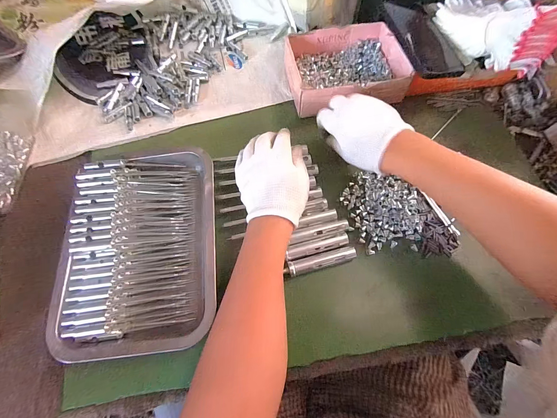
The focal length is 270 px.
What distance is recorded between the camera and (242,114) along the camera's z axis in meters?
0.448

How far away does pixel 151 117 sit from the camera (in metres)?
0.439

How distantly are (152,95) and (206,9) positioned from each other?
0.229 meters

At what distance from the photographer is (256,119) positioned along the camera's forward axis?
438 mm

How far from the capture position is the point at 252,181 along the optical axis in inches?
12.37

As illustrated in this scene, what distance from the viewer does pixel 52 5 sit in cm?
56.2

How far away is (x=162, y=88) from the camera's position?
0.453 m

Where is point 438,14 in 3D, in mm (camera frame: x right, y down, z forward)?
(257, -312, 428)

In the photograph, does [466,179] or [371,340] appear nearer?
[466,179]

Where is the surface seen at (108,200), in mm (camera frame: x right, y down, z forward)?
(-220, -10, 345)

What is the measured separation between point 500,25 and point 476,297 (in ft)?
1.201

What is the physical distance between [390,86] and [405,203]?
0.183 meters

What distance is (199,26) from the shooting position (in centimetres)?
51.1

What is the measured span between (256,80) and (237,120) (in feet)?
0.312

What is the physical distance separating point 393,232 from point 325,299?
0.423 ft

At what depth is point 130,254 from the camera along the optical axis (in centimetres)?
34.9

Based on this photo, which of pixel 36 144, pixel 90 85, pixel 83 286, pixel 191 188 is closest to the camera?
pixel 83 286

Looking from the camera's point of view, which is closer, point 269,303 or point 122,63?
point 269,303

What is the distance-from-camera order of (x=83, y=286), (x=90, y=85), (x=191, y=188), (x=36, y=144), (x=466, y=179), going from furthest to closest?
(x=90, y=85) > (x=36, y=144) > (x=191, y=188) > (x=83, y=286) > (x=466, y=179)

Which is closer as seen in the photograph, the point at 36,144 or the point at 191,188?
the point at 191,188

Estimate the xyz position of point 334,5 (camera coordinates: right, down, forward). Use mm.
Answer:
(92, -331, 434)

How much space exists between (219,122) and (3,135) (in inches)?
13.08

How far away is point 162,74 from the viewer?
0.459 metres
